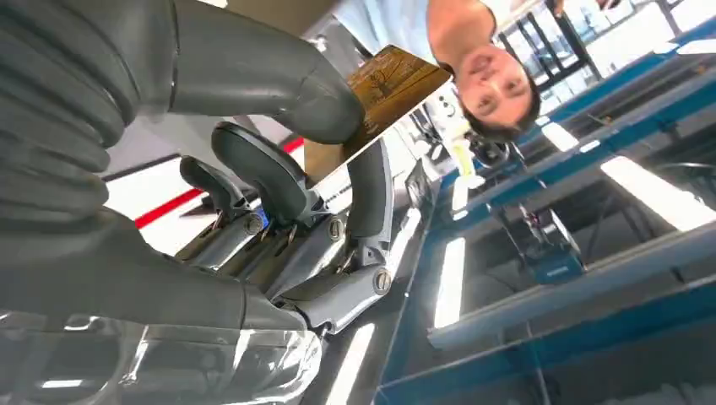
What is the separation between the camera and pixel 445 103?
195.4 centimetres

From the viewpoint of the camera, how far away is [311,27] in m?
0.304

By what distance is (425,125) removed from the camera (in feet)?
6.967

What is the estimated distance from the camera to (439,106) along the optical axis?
1985 mm
